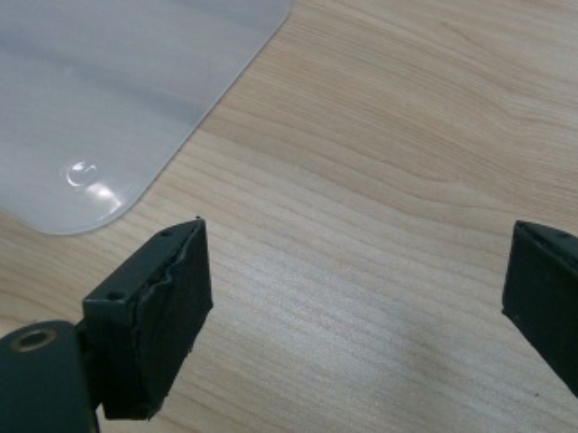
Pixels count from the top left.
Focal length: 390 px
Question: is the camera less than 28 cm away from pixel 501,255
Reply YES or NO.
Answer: YES

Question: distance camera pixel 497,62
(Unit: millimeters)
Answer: 189 mm

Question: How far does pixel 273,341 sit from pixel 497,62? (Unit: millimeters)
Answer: 172 mm

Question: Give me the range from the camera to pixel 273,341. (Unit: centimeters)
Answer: 13.5 cm

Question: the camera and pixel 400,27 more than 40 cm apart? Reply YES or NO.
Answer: NO

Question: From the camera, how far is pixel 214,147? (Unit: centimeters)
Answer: 17.2 cm

